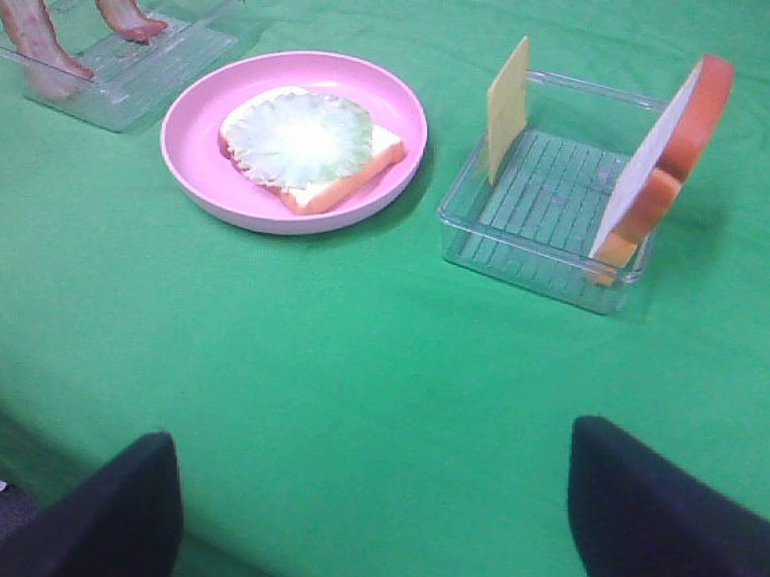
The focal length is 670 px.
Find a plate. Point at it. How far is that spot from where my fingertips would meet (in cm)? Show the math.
Where the fingertips would meet: pixel (366, 470), depth ≈ 12.0 cm
Plate: pixel (206, 174), depth ≈ 51.8 cm
Ahead = object depth - fingertip depth = 51.8 - 12.0 = 39.8 cm
Right of the fingertips ≈ -12.3 cm
Down from the fingertips ≈ -12.5 cm
Total distance = √(ahead² + right² + down²) = √(39.8² + (-12.3)² + (-12.5)²) = 43.5 cm
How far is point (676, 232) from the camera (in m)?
0.49
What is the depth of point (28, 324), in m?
0.44
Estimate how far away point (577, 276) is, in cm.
44.9
